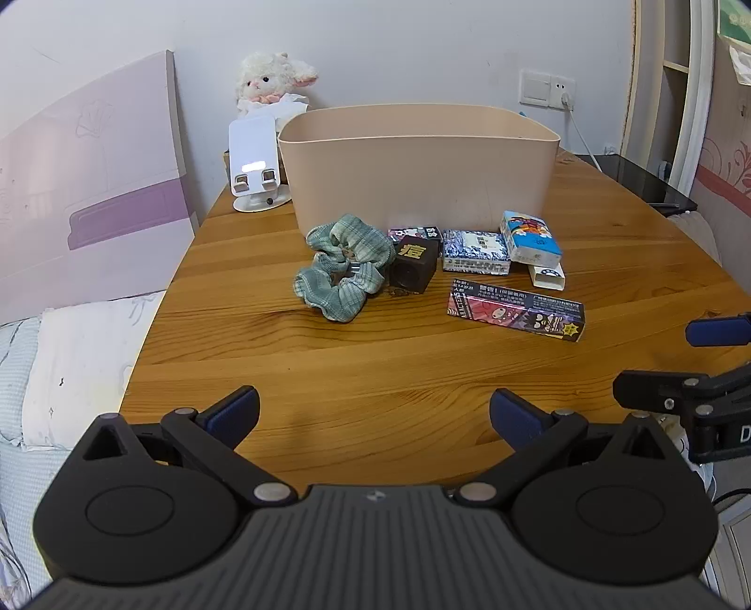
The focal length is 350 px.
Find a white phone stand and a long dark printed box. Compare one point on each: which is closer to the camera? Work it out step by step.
White phone stand: pixel (254, 164), depth ≈ 42.4 cm
Long dark printed box: pixel (517, 310), depth ≈ 25.6 cm
Comparison: 25.6 < 42.4
Closer: long dark printed box
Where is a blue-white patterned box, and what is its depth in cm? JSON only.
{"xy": [475, 251], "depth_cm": 31.8}
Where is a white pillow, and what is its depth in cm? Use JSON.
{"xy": [80, 366], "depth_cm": 57.1}
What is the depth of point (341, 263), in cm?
29.8
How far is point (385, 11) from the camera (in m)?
0.55
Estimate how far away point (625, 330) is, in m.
0.26
